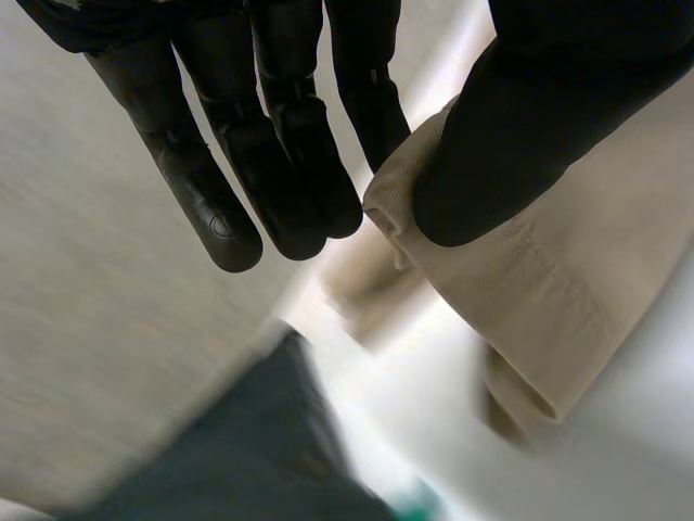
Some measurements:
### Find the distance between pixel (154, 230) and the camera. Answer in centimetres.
58.8cm

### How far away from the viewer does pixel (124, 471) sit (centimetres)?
58.0cm

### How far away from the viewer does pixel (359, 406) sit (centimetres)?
33.9cm

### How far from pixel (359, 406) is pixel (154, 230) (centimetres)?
40.5cm

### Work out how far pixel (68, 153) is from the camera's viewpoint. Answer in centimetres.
54.5cm

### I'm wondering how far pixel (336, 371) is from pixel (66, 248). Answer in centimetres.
40.0cm

